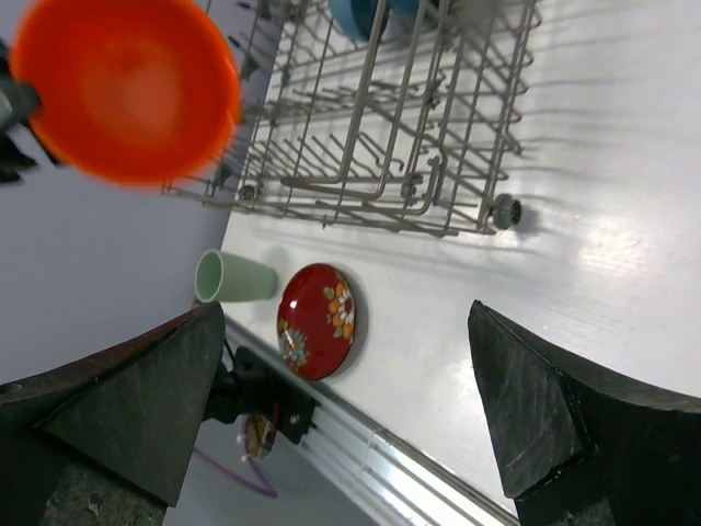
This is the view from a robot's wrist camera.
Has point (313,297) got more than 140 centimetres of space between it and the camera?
no
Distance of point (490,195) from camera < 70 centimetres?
yes
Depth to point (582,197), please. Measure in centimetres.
~39.8 centimetres
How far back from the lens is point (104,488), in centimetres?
~8.2 centimetres
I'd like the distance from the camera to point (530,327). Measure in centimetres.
~41.2 centimetres
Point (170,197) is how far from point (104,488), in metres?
~0.763 metres
